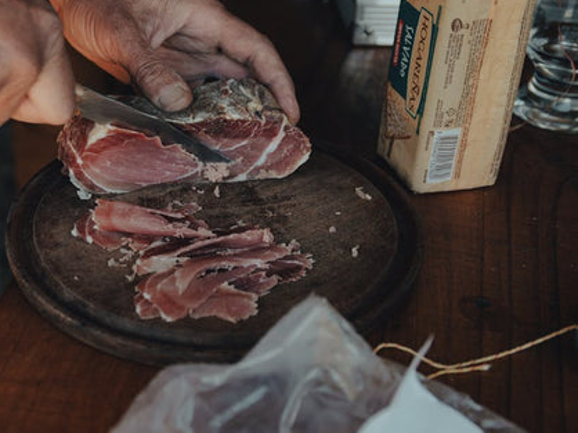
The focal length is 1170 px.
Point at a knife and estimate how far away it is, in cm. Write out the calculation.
Pixel: (140, 122)
Endpoints: (75, 93), (230, 161)
Apparent size = √((230 − 75)² + (161 − 93)²) = 169 px
Actual size ≈ 11.5 cm
Depth = focal length × actual size ÷ apparent size = 1170 × 11.5 ÷ 169 = 79.6 cm
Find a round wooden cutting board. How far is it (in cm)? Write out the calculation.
Pixel: (288, 206)
Endpoints: (18, 277), (416, 235)
Apparent size = √((416 − 18)² + (277 − 235)²) = 400 px
Actual size ≈ 25.3 cm
Depth = focal length × actual size ÷ apparent size = 1170 × 25.3 ÷ 400 = 74.0 cm
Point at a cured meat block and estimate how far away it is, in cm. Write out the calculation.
Pixel: (205, 121)
Endpoints: (61, 159), (299, 129)
Apparent size = √((299 − 61)² + (159 − 129)²) = 240 px
Actual size ≈ 16.6 cm
Depth = focal length × actual size ÷ apparent size = 1170 × 16.6 ÷ 240 = 80.9 cm
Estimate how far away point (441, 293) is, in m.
0.718
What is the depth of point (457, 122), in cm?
76.1
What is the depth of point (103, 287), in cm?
71.4
